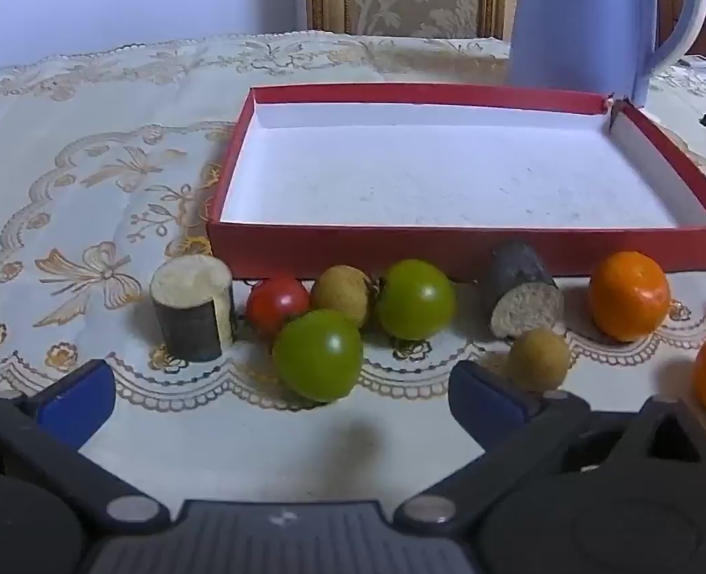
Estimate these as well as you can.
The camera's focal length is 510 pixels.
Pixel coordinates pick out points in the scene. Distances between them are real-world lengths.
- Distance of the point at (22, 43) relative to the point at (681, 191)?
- 1053 millimeters
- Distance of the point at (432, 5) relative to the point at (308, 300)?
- 865 millimeters
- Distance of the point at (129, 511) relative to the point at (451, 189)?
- 290 millimeters
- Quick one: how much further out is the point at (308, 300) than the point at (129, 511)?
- 159 millimeters
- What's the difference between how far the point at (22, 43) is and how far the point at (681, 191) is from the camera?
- 433 millimeters
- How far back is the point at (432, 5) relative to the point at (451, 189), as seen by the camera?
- 548 millimeters
